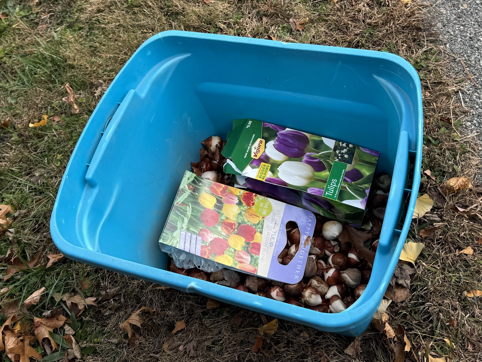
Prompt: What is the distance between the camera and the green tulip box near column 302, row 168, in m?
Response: 0.876 meters.

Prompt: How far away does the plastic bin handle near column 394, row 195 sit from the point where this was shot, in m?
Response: 0.646 meters.

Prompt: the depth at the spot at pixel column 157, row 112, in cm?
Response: 86.5 centimeters.

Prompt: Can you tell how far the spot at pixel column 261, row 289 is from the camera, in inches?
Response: 33.0 inches.

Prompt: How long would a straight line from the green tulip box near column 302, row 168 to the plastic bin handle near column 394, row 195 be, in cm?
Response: 25.3 centimeters.

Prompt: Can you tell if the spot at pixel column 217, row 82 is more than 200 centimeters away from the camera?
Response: No.

